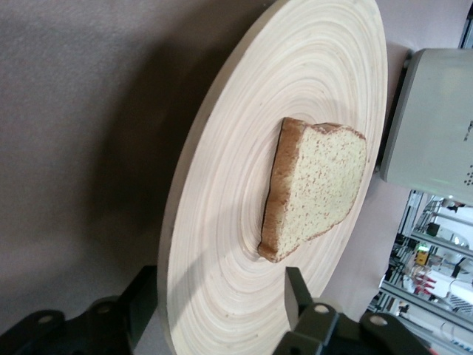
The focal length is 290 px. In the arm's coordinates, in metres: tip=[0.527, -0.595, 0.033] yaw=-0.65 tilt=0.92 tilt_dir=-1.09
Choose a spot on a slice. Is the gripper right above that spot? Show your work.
Slice: at (321, 158)
Spot straight below the gripper: (201, 276)
Error right in the picture ≈ 0.130 m
Error up in the picture ≈ 0.040 m
Picture right, in the arm's axes = (cos(yaw), sin(yaw)) = (cos(-0.65), sin(-0.65)) = (0.796, -0.605)
Picture up, in the arm's axes = (-sin(yaw), cos(yaw)) = (0.605, 0.796)
Move = error right × picture right + error up × picture up = 0.130 × (0.796, -0.605) + 0.040 × (0.605, 0.796) = (0.128, -0.047) m
Target = tip + move = (0.527, -0.595) + (0.128, -0.047) = (0.655, -0.642) m
Distance to move = √(0.128² + (-0.047)²) = 0.136 m
Lined up (within 0.02 m)? 0.136 ≥ 0.02, so no
